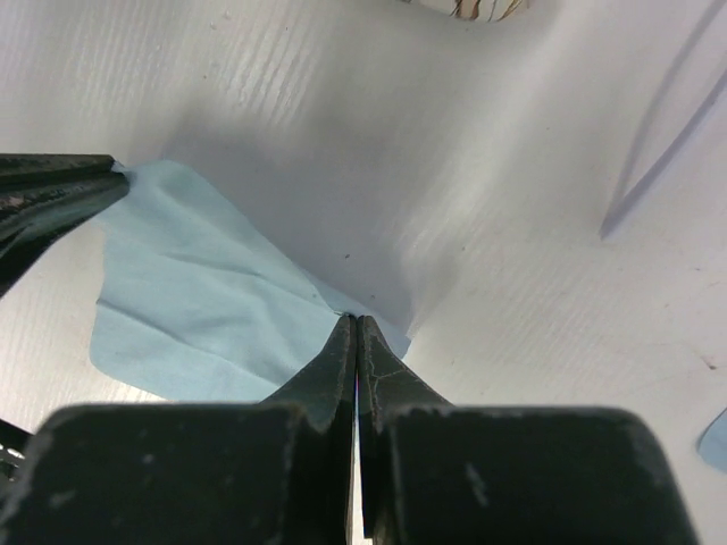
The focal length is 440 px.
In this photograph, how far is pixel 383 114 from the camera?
16.6cm

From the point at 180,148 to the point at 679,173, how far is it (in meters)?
0.192

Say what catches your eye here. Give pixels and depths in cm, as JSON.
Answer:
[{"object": "cloth", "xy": [193, 295], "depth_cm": 20.0}]

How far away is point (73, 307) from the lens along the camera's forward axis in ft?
0.678

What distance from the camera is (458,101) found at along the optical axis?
0.533 ft

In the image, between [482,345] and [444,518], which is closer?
[444,518]

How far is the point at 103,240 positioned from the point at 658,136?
227 mm

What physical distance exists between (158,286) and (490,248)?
0.146m

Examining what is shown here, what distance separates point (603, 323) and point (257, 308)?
0.486ft

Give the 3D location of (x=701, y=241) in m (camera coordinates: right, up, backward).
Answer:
(0.130, 0.013, -0.169)

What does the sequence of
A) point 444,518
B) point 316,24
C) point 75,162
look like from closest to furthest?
point 444,518 < point 75,162 < point 316,24

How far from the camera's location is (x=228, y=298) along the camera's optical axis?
0.650 feet

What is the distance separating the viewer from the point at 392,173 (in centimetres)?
17.3

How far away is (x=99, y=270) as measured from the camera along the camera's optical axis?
199 millimetres

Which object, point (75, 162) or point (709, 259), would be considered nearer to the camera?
point (75, 162)

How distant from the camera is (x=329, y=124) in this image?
0.169 metres

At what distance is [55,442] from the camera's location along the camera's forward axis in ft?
0.109

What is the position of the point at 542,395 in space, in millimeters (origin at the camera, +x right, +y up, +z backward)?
(80, -54, -196)
